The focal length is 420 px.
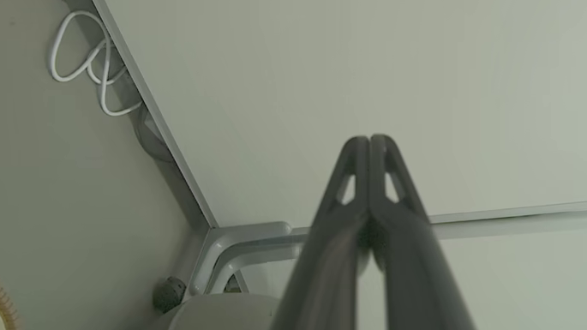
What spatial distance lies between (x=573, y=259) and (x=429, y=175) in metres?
0.42

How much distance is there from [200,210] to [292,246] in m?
0.25

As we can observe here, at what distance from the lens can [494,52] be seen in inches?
25.19

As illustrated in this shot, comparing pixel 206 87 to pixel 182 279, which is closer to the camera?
pixel 206 87

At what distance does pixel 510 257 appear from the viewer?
0.93 m

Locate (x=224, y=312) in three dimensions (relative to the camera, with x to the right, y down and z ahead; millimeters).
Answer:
(-107, 243, 764)

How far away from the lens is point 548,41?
1.991ft

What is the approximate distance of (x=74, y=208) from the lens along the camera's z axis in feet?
2.50

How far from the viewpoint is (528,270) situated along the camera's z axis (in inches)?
37.05

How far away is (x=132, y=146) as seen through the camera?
902 mm

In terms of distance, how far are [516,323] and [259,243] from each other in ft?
2.33

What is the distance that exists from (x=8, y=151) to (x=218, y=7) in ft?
1.17

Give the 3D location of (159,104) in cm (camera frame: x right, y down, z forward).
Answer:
(-24.4, -11.6, 84.3)

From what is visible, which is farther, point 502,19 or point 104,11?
point 104,11

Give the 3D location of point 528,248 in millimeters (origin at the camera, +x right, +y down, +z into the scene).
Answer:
(532, 195, 897)

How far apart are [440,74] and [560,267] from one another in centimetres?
59.7

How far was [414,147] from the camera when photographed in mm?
791

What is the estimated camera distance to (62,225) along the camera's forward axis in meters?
0.73

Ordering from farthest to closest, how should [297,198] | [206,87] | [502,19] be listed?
[297,198] > [206,87] > [502,19]

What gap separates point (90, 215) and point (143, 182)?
0.484 feet

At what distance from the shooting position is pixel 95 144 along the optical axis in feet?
2.66

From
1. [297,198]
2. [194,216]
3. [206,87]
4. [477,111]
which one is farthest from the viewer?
[194,216]

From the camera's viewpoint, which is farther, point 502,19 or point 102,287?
point 102,287
